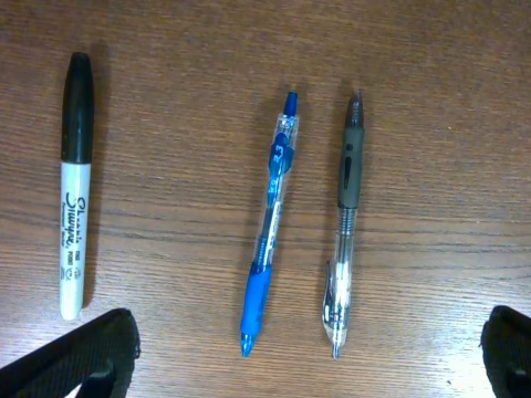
(1) If the items were numbered upward starting from the bottom of the picture, which of the blue pen @ (288, 119) or the grey pen @ (337, 292) gets the larger number?
A. the grey pen B. the blue pen
Solution: B
(2) In top-left-origin pixel coordinates, is the y of the grey pen @ (337, 292) minus the y of the blue pen @ (288, 119) positive or negative?
A. negative B. positive
Solution: B
